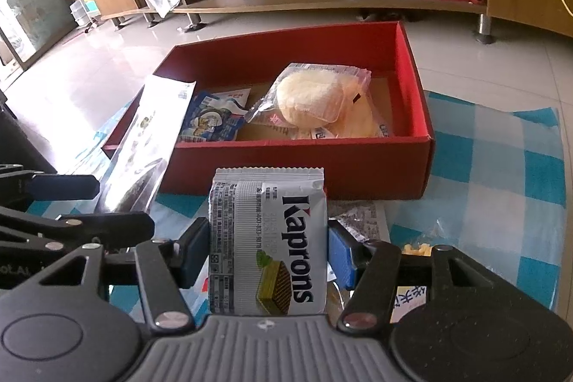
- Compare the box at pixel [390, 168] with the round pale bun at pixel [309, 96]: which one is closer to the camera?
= box
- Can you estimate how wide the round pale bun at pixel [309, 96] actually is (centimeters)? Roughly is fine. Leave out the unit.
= 6
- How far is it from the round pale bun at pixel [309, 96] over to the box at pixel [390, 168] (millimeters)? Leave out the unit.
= 94
